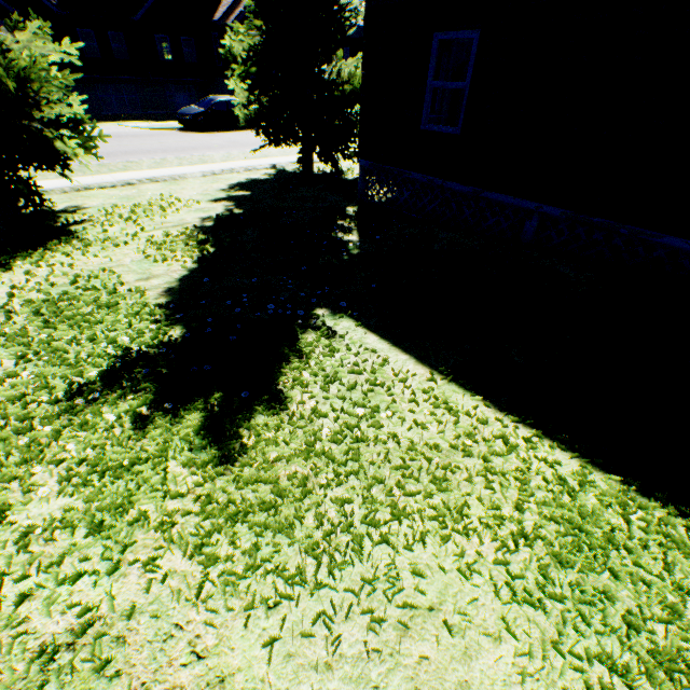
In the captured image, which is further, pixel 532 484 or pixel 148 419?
pixel 148 419

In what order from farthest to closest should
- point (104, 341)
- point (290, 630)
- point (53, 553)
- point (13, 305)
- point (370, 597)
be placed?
point (13, 305), point (104, 341), point (53, 553), point (370, 597), point (290, 630)

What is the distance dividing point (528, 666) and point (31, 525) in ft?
11.7

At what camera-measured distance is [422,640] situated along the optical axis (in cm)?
217

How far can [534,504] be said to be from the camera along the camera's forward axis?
9.31 feet

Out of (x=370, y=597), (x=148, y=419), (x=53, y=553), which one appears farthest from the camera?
(x=148, y=419)

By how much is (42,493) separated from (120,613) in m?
1.28

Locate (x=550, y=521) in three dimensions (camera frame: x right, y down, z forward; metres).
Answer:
(1.60, 1.37, 2.68)

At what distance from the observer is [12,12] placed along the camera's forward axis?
22375 millimetres

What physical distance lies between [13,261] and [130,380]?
4494 mm

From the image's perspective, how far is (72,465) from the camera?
3061 millimetres

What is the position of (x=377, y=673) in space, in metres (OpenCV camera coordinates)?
(0.20, 1.95, 2.05)

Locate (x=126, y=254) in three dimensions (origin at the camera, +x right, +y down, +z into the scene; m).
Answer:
(-4.16, -1.72, 6.57)

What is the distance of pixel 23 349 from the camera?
165 inches

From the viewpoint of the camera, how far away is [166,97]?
30.3m

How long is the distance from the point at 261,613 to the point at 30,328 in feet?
15.8

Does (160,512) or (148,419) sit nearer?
(160,512)

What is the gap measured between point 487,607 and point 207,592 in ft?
6.13

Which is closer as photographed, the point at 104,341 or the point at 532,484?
the point at 532,484

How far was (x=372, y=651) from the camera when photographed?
2125mm

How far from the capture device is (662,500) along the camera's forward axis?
277 cm

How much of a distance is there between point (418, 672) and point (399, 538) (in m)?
0.72

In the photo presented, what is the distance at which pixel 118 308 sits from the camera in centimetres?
496
